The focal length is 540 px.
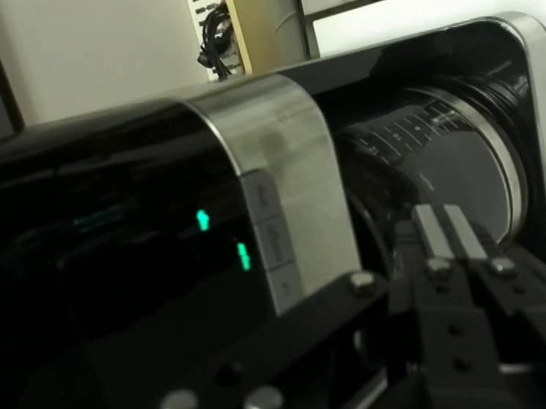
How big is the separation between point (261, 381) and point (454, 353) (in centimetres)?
3.3

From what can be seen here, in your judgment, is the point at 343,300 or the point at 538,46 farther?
the point at 538,46

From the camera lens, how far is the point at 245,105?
0.182 metres

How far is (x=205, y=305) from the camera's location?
0.162 m

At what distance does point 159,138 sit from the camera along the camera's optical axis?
163 millimetres

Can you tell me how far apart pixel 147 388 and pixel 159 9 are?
48.9cm

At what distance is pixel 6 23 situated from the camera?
1.600 feet

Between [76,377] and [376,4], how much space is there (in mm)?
386

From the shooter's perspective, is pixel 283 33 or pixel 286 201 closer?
pixel 286 201

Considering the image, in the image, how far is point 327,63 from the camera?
283 millimetres

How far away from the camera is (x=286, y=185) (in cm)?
17.5

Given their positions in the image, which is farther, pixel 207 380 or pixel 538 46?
pixel 538 46

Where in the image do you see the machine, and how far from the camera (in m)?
(113, 213), 0.149 m

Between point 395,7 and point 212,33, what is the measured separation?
198mm

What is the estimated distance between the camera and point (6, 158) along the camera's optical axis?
5.81 inches

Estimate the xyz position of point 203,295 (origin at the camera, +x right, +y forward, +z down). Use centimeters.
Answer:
(-2.0, 16.2, 2.7)

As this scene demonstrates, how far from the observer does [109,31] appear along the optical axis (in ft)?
1.761

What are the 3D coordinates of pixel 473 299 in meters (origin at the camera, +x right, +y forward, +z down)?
(0.047, 0.122, 0.023)
